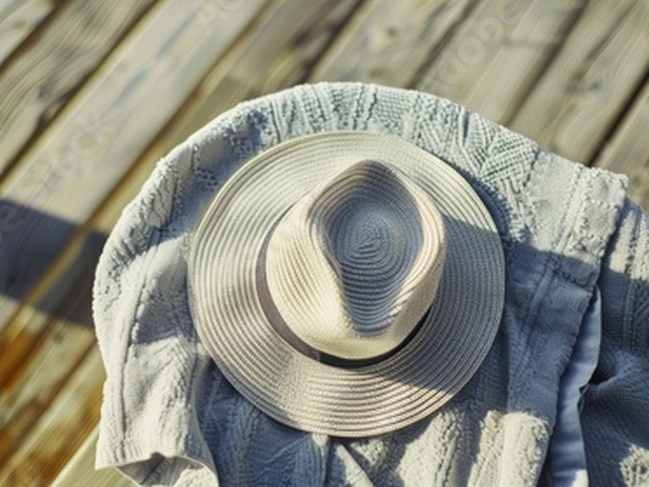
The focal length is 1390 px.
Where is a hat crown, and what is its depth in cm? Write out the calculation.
Pixel: (357, 261)
Opposite edges: (314, 348), (401, 173)
Size in the image = √((401 − 314)² + (348 − 173)²) = 195 px
Physical size ≈ 20.4 cm
Distance from the camera = focal length × physical size ÷ size in the image = 1390 × 20.4 ÷ 195 = 145.4 cm
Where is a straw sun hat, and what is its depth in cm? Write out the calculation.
Pixel: (345, 282)
Opposite edges: (188, 258), (501, 306)
Size in the image = √((501 − 188)² + (306 − 258)²) = 317 px
Physical size ≈ 34.6 cm
Distance from the camera = focal length × physical size ÷ size in the image = 1390 × 34.6 ÷ 317 = 151.7 cm
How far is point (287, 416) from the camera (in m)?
1.518
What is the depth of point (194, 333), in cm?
154.1
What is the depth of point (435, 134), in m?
1.617
